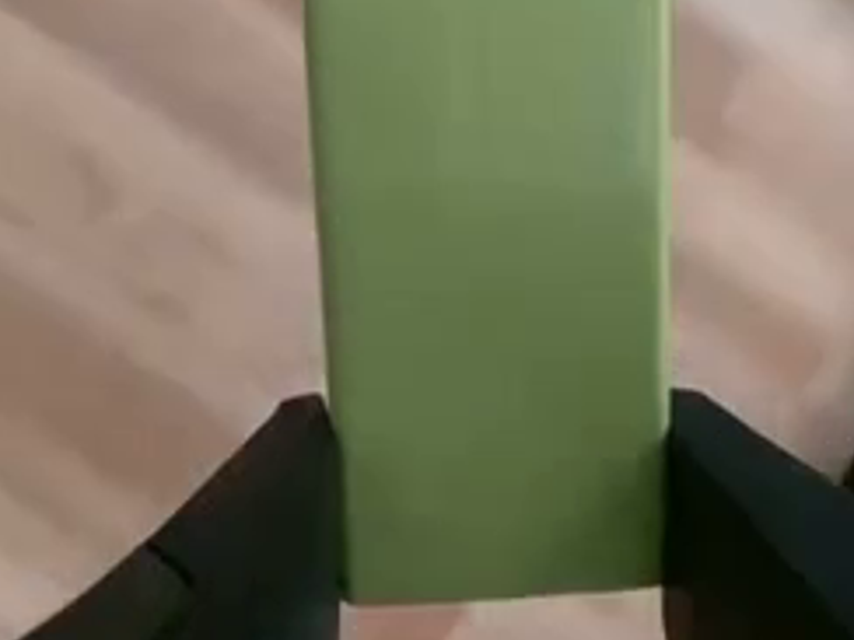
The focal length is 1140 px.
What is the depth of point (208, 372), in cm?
31.8
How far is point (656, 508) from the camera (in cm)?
9.5
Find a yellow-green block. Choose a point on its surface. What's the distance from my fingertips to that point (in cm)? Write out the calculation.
Where the fingertips would meet: at (490, 445), depth ≈ 10.9 cm
Yellow-green block: at (488, 218), depth ≈ 9.4 cm
Ahead = object depth - fingertip depth = 9.4 - 10.9 = -1.5 cm
Right of the fingertips ≈ -0.2 cm
Down from the fingertips ≈ -2.1 cm
Total distance = √(ahead² + right² + down²) = √((-1.5)² + (-0.2)² + (-2.1)²) = 2.6 cm
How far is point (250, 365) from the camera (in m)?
0.321
